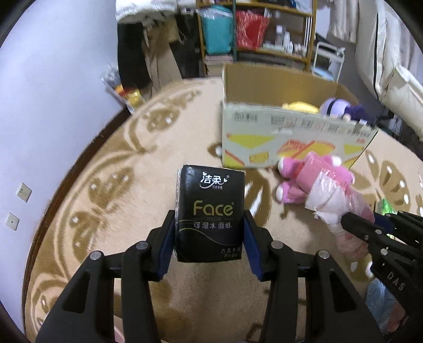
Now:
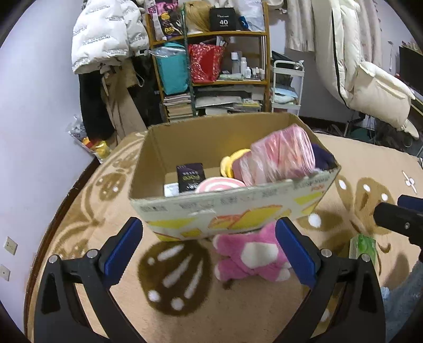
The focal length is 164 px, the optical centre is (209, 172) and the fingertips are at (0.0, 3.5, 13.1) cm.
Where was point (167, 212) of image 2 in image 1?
[256, 124]
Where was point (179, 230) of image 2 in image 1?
[251, 151]
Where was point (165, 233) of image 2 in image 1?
[235, 154]
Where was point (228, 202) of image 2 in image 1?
[305, 126]
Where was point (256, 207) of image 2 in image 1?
[319, 141]
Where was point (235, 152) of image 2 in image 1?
[293, 102]
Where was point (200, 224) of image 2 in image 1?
[272, 148]
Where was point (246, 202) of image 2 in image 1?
[316, 132]
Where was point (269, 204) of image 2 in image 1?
[328, 141]
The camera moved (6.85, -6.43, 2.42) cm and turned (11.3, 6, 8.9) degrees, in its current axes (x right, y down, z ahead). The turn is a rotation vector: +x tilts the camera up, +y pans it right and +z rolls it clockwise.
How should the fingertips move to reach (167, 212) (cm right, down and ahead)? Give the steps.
Match in image 1: (256, 124)
Lens distortion: small
With the camera's turn undone = (256, 124) rotated by (-11.3, -6, -8.9) degrees = (231, 153)
Parallax in x = 231 - 167 = 64 px
Pixels from centre = 231 - 209 = 22 px
Depth = (focal length × move right - pixels from centre × move ahead) / parallax = (164 × 6.85 - 22 × 2.42) / 64 = (1123.4 - 53.24) / 64 = 1070.16 / 64 = 16.7 cm
Right of the camera ≈ -4.4 cm
Down from the camera ≈ 4.3 cm
From the fingertips = (right, down, depth) - fingertips = (-4.4, 4.3, 16.7) - (0.0, 3.5, 13.1) = (-4.4, 0.8, 3.6) cm
Is that point where the fingertips would close? no
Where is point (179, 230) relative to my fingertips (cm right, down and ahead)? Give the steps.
Match in image 1: (251, 151)
Lens distortion: small
With the camera's turn undone = (251, 151) rotated by (-11.3, -6, -8.9) degrees = (232, 179)
Parallax in x = 232 - 179 = 53 px
Pixels from centre = 232 - 209 = 23 px
Depth = (focal length × move right - pixels from centre × move ahead) / parallax = (164 × 6.85 - 23 × 2.42) / 53 = (1123.4 - 55.66) / 53 = 1067.74 / 53 = 20.1 cm
Right of the camera ≈ -3.9 cm
Down from the camera ≈ 7.5 cm
From the fingertips = (right, down, depth) - fingertips = (-3.9, 7.5, 20.1) - (0.0, 3.5, 13.1) = (-3.9, 4.0, 7.0) cm
Is that point where the fingertips would close? no
